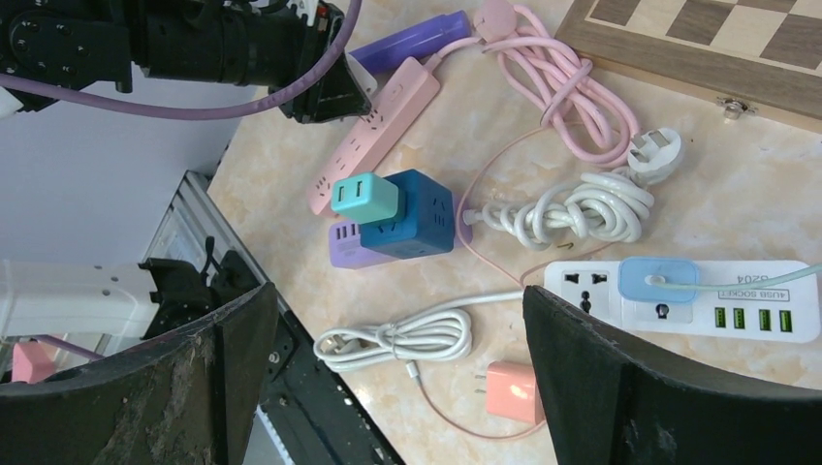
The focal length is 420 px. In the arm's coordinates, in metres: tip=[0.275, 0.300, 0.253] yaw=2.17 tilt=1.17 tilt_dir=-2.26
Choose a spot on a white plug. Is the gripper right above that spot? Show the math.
White plug: at (654, 154)
Where the gripper would land: (564, 312)
Error right in the image ≈ 0.081 m
Error up in the image ≈ 0.102 m
Image right, in the arm's axes = (cos(yaw), sin(yaw)) = (cos(2.17), sin(2.17)) = (-0.564, 0.826)
Image up, in the arm's axes = (-sin(yaw), cos(yaw)) = (-0.826, -0.564)
Move = error right · image right + error up · image up = 0.081 · (-0.564, 0.826) + 0.102 · (-0.826, -0.564) = (-0.130, 0.009) m
Target = tip + move = (0.275, 0.300) + (-0.130, 0.009) = (0.145, 0.309) m
Distance to move = √((-0.130)² + 0.009²) = 0.130 m
Lined up (within 0.02 m)? 0.130 ≥ 0.02, so no
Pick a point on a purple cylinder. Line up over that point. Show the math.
Purple cylinder: at (418, 43)
Where the gripper would land: (564, 312)
Error right in the image ≈ -0.116 m
Error up in the image ≈ 0.278 m
Image right, in the arm's axes = (cos(yaw), sin(yaw)) = (cos(2.17), sin(2.17)) = (-0.564, 0.826)
Image up, in the arm's axes = (-sin(yaw), cos(yaw)) = (-0.826, -0.564)
Move = error right · image right + error up · image up = -0.116 · (-0.564, 0.826) + 0.278 · (-0.826, -0.564) = (-0.164, -0.253) m
Target = tip + move = (0.275, 0.300) + (-0.164, -0.253) = (0.111, 0.047) m
Distance to move = √((-0.164)² + (-0.253)²) = 0.302 m
Lined up already (within 0.02 m)? 0.302 ≥ 0.02, so no
